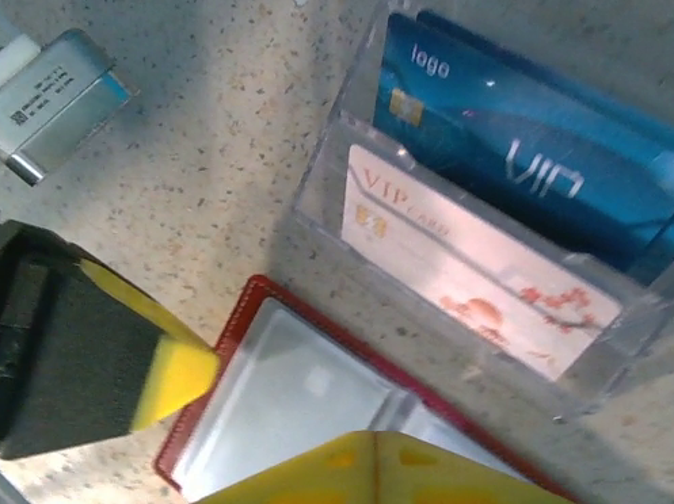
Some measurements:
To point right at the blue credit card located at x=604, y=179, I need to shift 0.06 metres right and 0.03 metres up.
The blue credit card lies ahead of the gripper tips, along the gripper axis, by 0.06 metres.
